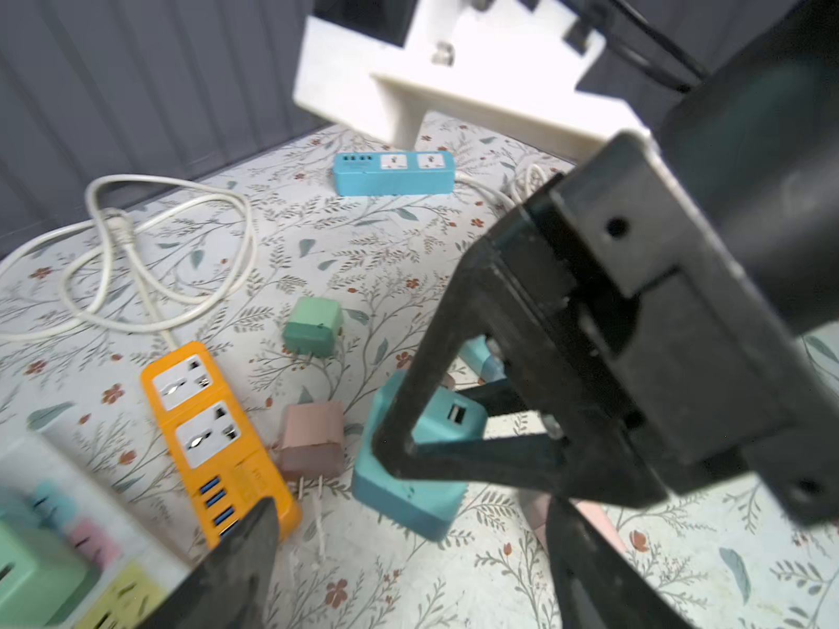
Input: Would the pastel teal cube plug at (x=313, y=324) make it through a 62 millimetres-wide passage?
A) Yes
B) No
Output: A)
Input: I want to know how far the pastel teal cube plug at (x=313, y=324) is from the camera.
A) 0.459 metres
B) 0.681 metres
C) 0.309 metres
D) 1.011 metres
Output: C)
